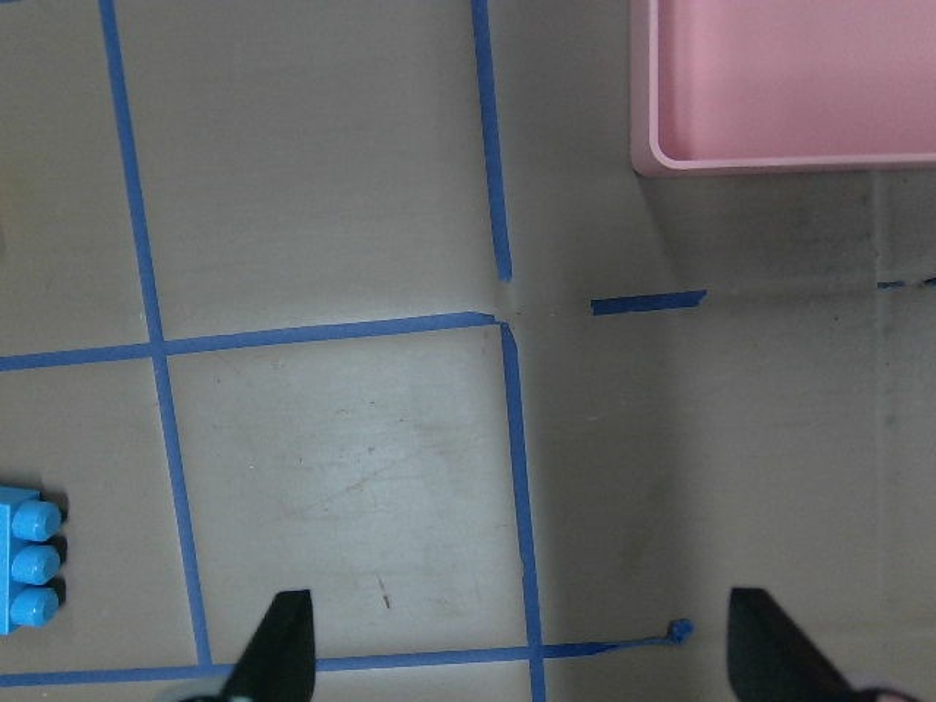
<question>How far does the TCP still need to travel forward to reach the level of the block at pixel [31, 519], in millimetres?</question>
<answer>288</answer>
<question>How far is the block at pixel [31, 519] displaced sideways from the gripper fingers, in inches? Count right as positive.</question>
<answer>-12.4</answer>
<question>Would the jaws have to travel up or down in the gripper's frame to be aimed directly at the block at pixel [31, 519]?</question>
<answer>down</answer>
